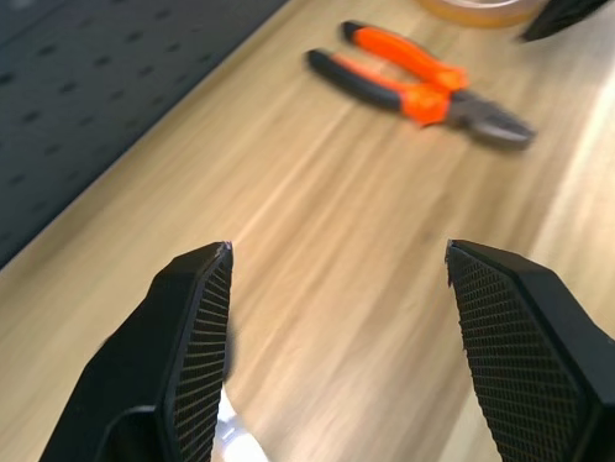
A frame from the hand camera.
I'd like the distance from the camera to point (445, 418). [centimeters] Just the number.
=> 22.2
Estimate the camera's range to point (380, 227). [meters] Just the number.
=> 0.270
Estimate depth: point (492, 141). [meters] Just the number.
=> 0.292
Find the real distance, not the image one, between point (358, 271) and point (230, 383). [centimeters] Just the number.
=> 8.5
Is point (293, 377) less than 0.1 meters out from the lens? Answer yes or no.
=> no
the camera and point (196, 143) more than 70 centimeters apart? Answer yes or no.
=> no
